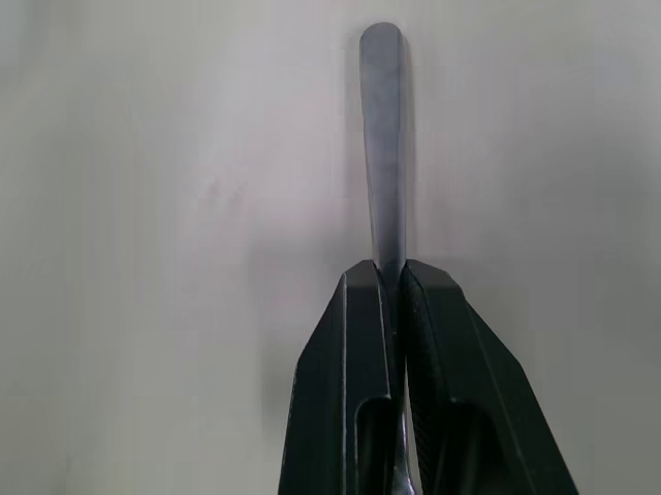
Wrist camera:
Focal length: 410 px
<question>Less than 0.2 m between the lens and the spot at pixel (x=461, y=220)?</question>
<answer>Yes</answer>
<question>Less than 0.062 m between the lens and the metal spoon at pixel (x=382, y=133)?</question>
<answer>No</answer>
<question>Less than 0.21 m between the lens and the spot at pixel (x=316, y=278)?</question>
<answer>Yes</answer>
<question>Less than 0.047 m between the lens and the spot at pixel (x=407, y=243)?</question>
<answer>No</answer>
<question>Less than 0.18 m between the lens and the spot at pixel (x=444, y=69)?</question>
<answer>Yes</answer>
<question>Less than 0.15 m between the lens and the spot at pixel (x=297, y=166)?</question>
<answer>Yes</answer>
